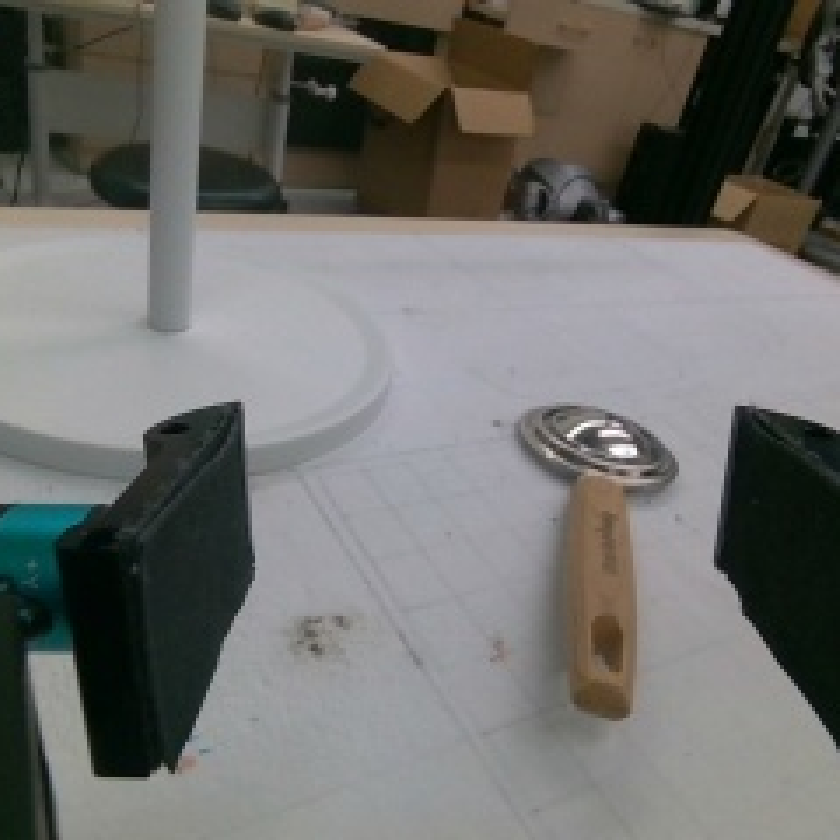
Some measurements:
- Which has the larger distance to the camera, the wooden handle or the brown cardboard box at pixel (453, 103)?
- The brown cardboard box
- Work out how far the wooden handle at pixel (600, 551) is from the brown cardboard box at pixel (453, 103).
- About 7 feet
